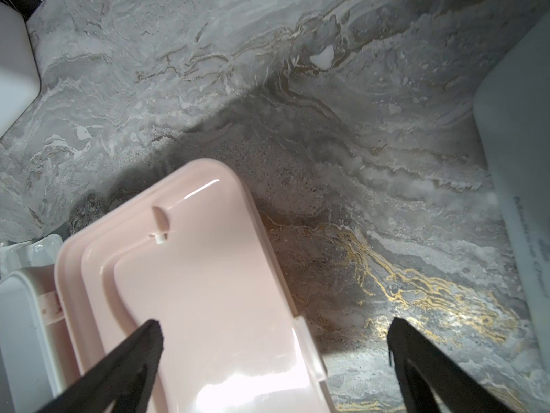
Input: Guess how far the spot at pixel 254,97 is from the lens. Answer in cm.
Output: 23 centimetres
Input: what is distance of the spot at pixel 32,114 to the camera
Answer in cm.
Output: 39 centimetres
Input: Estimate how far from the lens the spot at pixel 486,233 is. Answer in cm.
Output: 17 centimetres
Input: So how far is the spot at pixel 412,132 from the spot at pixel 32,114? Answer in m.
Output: 0.56 metres
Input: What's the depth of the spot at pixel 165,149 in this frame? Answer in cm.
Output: 28 centimetres
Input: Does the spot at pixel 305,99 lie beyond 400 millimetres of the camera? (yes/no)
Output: No
